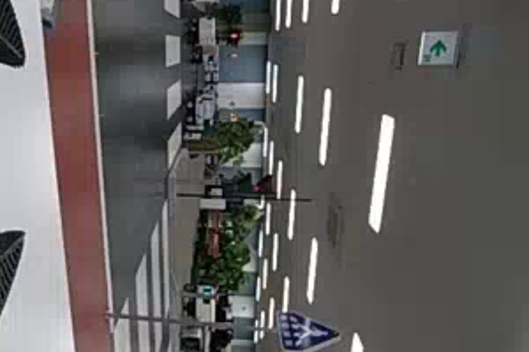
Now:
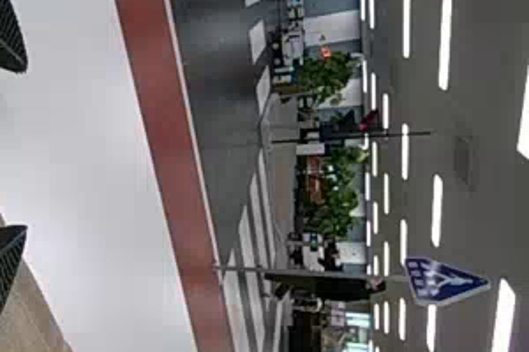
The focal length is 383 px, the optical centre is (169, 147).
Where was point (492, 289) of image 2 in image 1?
[344, 341]
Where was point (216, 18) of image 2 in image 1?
[137, 75]
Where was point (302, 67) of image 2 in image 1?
[211, 128]
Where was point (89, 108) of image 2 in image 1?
[22, 185]
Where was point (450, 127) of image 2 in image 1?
[326, 197]
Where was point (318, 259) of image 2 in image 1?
[209, 311]
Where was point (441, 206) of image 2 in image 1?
[316, 266]
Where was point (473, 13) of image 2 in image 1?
[345, 106]
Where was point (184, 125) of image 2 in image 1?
[94, 172]
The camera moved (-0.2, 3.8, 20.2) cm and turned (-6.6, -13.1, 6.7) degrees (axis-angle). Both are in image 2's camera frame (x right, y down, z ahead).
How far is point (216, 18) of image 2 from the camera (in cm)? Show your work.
In image 1: (137, 75)
Lens distortion: small
Without the rotation = (137, 75) rotated by (6.6, 13.1, -6.7) degrees = (214, 27)
Shift in y = 27 - 18 = 9 px, too small to triangulate
Depth ≈ 432.6 cm
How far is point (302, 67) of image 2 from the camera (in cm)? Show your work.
In image 1: (211, 128)
Lens distortion: small
Without the rotation = (211, 128) rotated by (6.6, 13.1, -6.7) degrees = (299, 71)
Shift in y = 71 - 67 = 4 px, too small to triangulate
Depth ≈ 888.0 cm
